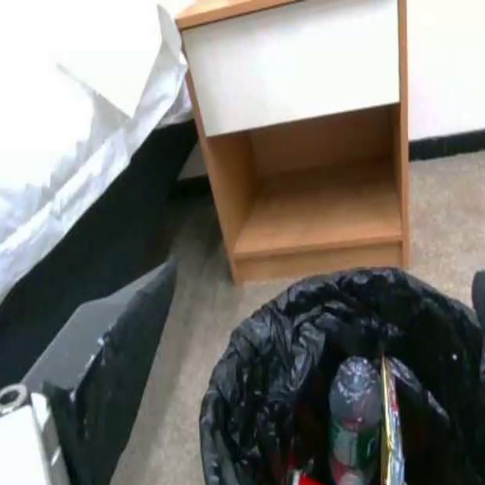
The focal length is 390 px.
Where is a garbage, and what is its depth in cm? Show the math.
Position in the image: (354, 463)
Edge pixels: (330, 427), (381, 427)
Size in the image = 381 − 330 = 51 px
Actual size ≈ 5.5 cm
Depth = focal length × actual size / size in the image = 390 × 5.5 / 51 = 42.1 cm
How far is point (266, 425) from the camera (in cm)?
40.6
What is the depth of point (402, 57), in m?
0.646
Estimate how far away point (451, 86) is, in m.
1.012
